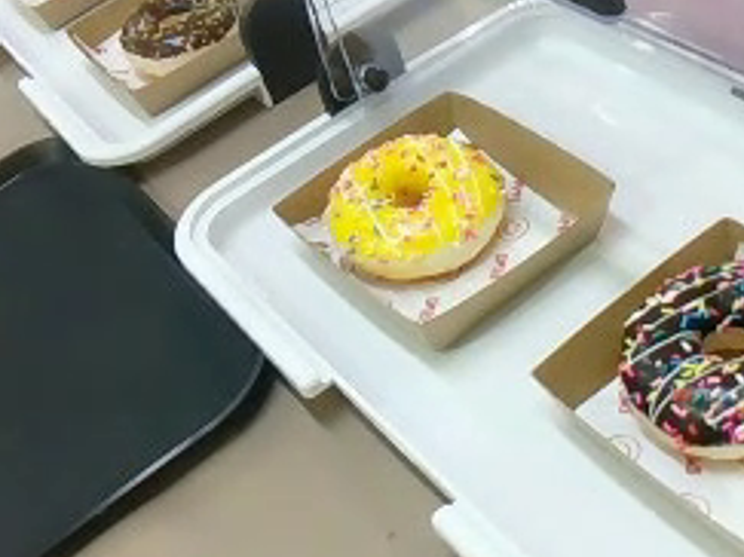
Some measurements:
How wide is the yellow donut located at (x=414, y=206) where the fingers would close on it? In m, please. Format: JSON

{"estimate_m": 0.092}

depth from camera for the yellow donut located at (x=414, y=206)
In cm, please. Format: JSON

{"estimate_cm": 56.6}

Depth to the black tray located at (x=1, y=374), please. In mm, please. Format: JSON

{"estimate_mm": 601}

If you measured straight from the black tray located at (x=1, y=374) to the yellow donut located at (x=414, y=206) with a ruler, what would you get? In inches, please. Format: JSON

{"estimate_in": 10.3}

